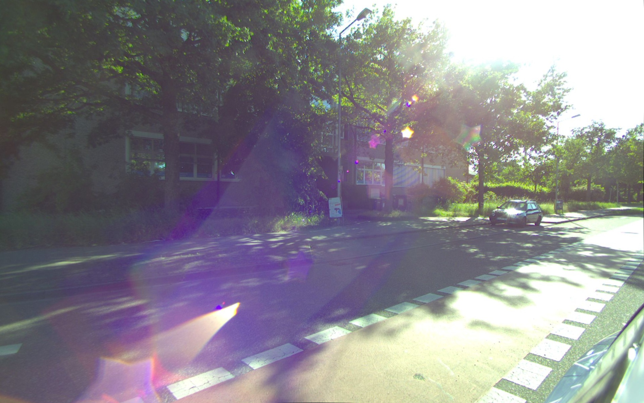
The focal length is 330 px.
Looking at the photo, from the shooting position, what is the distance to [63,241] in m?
8.28

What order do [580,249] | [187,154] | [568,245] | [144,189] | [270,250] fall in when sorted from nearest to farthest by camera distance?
1. [270,250]
2. [580,249]
3. [568,245]
4. [144,189]
5. [187,154]

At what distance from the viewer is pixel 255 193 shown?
1443 cm

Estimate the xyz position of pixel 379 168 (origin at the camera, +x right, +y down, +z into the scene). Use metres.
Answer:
(6.15, -2.84, 33.06)

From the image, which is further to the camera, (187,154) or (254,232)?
(187,154)

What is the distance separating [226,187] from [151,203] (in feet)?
30.1

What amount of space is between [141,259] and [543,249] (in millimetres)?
10926

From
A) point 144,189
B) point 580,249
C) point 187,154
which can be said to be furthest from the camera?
point 187,154

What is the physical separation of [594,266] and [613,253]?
269 cm

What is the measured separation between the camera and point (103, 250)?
25.3ft

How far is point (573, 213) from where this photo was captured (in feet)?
92.5

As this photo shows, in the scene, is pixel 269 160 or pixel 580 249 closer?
pixel 580 249

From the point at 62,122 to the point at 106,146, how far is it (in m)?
3.51

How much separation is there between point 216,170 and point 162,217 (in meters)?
10.1

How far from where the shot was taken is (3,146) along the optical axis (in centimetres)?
1113

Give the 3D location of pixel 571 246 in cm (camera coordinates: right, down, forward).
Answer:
(803, 149, 1054)

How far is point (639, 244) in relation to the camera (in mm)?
10863

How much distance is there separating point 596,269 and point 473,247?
3409 mm

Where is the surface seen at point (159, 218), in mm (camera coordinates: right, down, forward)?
(-4802, 618, 10120)

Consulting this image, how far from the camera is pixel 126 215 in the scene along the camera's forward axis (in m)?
9.58

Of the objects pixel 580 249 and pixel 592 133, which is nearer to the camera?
pixel 580 249

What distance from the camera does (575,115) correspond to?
97.7ft

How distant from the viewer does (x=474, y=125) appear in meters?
16.2
